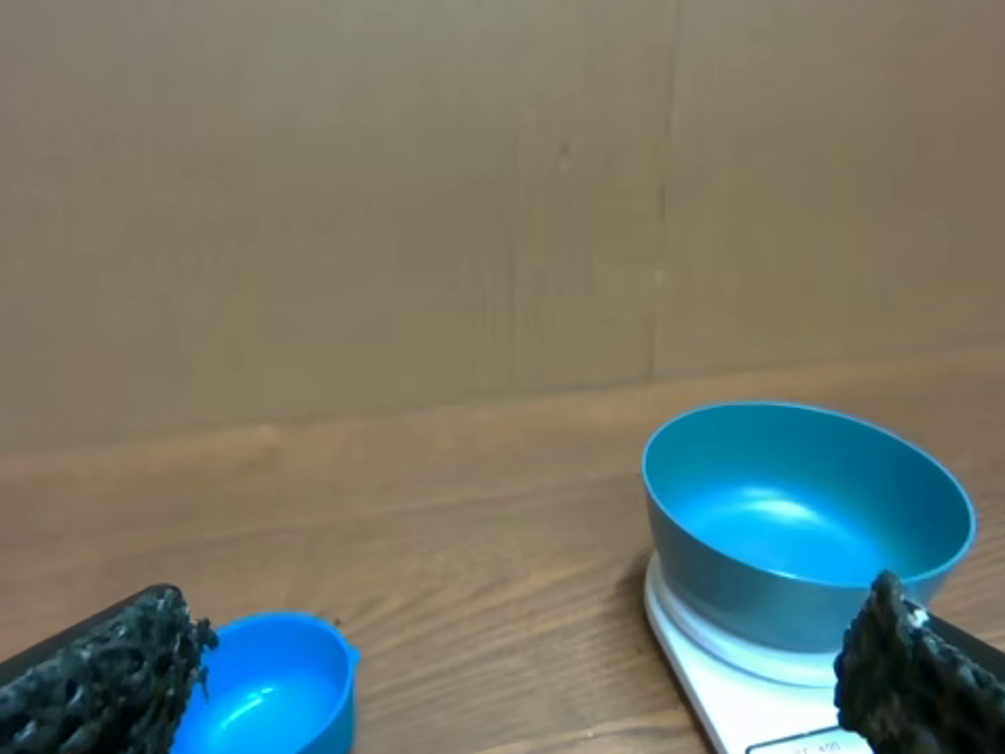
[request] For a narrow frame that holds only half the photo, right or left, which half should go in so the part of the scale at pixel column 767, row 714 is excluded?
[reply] Left
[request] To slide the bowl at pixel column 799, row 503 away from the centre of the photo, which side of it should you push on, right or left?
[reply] Left
